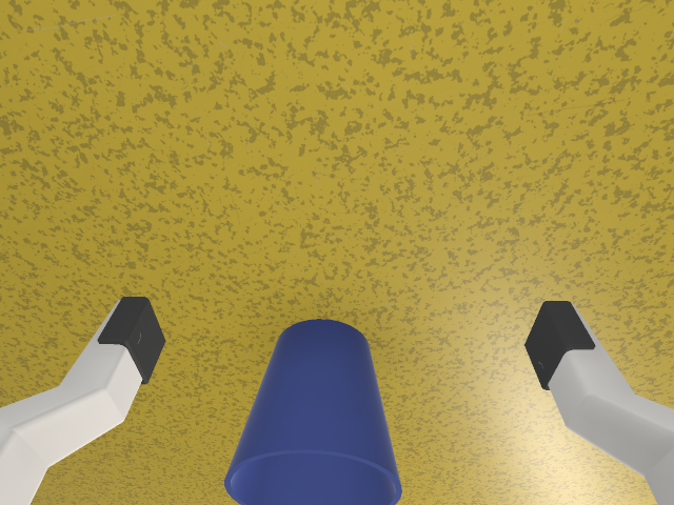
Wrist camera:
1. Find which of pixel (1, 63) and pixel (588, 257) lies farther from the camera.
pixel (588, 257)
2. Next: pixel (425, 484) or the cup located at (316, 416), which is closer to the camera?
cup located at (316, 416)
3. Compared to pixel (419, 304), how much farther from the lens is pixel (586, 452) (centimetres)? Just the number.
10.4
4. Can you tell how far pixel (73, 200) is from the camera (centimetres)? Just the number.
20.0
5. What depth would a depth sensor at the camera report for pixel (376, 231) (centimetres)? Just the number.
20.7
6. What's the straight distance from the cup located at (316, 416) over to pixel (588, 257) (centimetres)? Just the number.
15.7
7. Checking: how far is pixel (425, 484) from pixel (419, 304) (centimetres)? Just the number.
24.3
8. What's the 3D distance pixel (586, 452) to pixel (73, 200) (centimetres)? Just the number.
40.7
